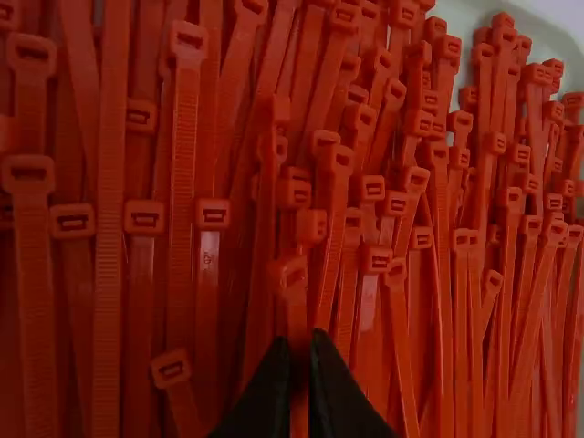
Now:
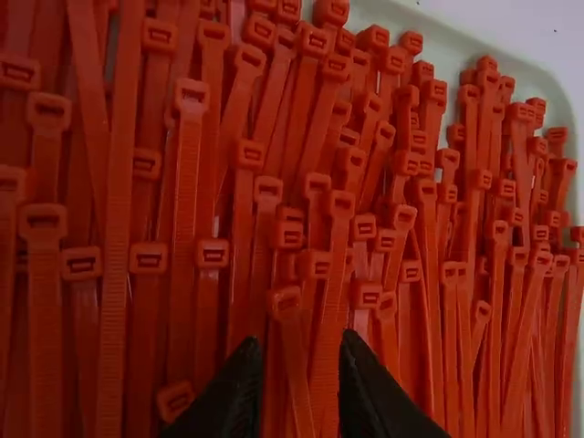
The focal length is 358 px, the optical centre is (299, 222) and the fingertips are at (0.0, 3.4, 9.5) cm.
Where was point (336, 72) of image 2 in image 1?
[344, 23]
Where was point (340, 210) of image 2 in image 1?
[340, 166]
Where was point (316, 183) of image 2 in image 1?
[324, 141]
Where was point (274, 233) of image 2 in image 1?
[279, 193]
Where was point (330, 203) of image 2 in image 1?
[331, 159]
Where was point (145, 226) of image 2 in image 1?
[140, 183]
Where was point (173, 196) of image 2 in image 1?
[170, 150]
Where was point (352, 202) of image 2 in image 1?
[351, 158]
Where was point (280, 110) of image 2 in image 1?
[285, 63]
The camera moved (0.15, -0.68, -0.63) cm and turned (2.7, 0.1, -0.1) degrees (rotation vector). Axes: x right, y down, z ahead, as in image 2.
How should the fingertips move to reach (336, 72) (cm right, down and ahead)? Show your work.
Match in image 1: (344, 23)
Lens distortion: small
Corrected for the turn = (344, 23) rotated by (-2.7, -0.1, 0.1) degrees = (343, 45)
Parallax in y = 45 − 72 = -27 px
Pixels from centre = 45 − 222 = -177 px
Depth = (focal length × move down − pixels from centre × move ahead) ÷ parallax = (358 × (-0.68) − (-177) × (-0.63)) ÷ (-27) = (-243.44 − 111.51) ÷ (-27) = -354.95 ÷ (-27) = 13.1 cm
Right of the camera = (x − centre x) × depth ÷ focal length = (336 − 299) × 13.1 ÷ 358 = 1.4 cm
Down from the camera = (y − centre y) × depth ÷ focal length = (72 − 222) × 13.1 ÷ 358 = -5.5 cm
From the fingertips = (right, down, depth) − fingertips = (1.4, -5.5, 13.1) − (0.0, 3.4, 9.5) = (1.4, -8.9, 3.6) cm
Is that point where the fingertips would close? no
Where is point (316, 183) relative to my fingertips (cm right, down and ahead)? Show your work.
Match in image 1: (324, 141)
Lens distortion: small
Corrected for the turn = (324, 141) rotated by (-2.7, -0.1, 0.1) degrees = (323, 159)
Parallax in y = 159 − 183 = -24 px
Pixels from centre = 159 − 222 = -63 px
Depth = (focal length × move down − pixels from centre × move ahead) ÷ parallax = (358 × (-0.68) − (-63) × (-0.63)) ÷ (-24) = (-243.44 − 39.69) ÷ (-24) = -283.13 ÷ (-24) = 11.8 cm
Right of the camera = (x − centre x) × depth ÷ focal length = (316 − 299) × 11.8 ÷ 358 = 0.6 cm
Down from the camera = (y − centre y) × depth ÷ focal length = (183 − 222) × 11.8 ÷ 358 = -1.3 cm
From the fingertips = (right, down, depth) − fingertips = (0.6, -1.3, 11.8) − (0.0, 3.4, 9.5) = (0.6, -4.7, 2.3) cm
Is that point where the fingertips would close? no
